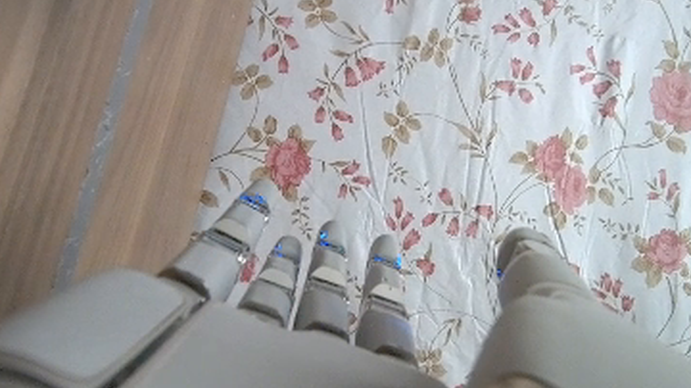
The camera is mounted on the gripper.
At what distance from the camera does the point at (129, 227) appear, in meters? Format: JSON
=> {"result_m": 0.306}
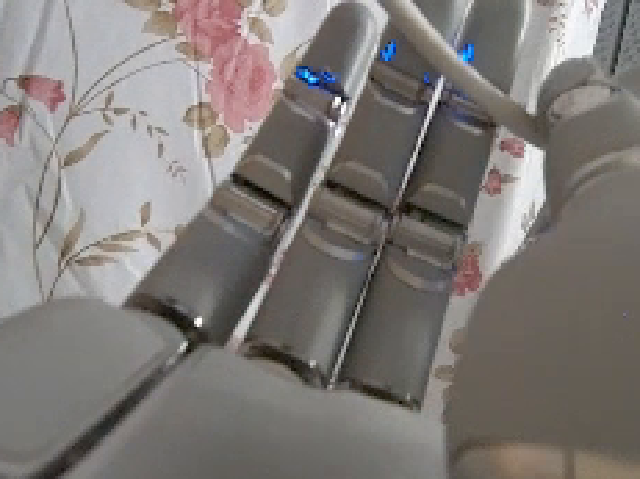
At what distance from the camera does the point at (106, 31) appear, in meters? Format: JSON
=> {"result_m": 0.408}
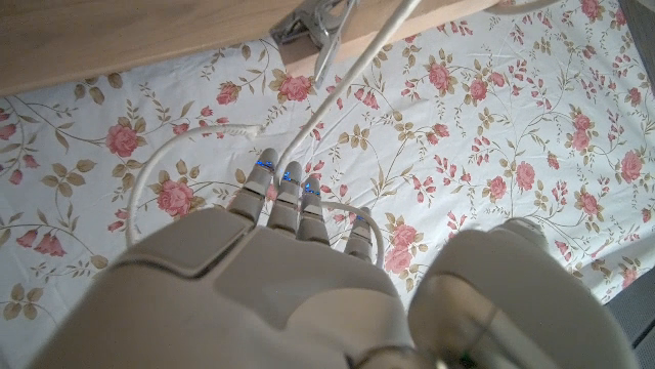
At what distance from the camera does the point at (399, 160) appear, in meters? Format: JSON
=> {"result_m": 0.484}
